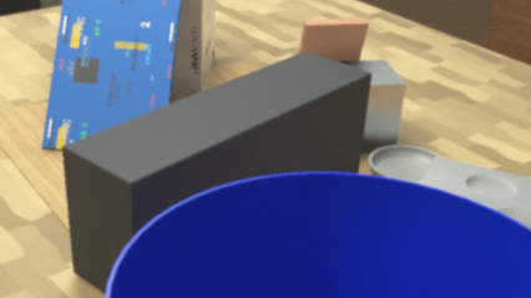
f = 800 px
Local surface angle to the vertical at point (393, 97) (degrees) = 0
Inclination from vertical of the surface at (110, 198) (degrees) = 0
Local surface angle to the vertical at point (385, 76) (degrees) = 90
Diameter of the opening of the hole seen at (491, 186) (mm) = 30
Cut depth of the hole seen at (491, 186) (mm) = 3
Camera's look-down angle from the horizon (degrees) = 27
